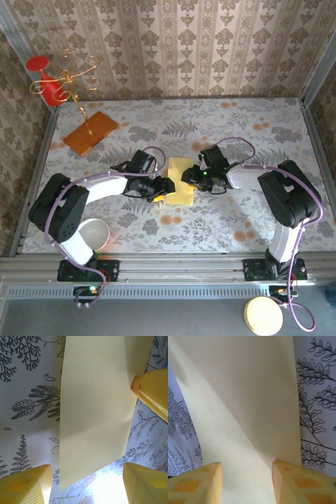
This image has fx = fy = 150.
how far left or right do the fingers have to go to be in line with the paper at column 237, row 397 left by 0.7 centimetres
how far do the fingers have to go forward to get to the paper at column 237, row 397 2.5 centimetres
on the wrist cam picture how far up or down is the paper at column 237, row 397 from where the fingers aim up by 3.9 centimetres
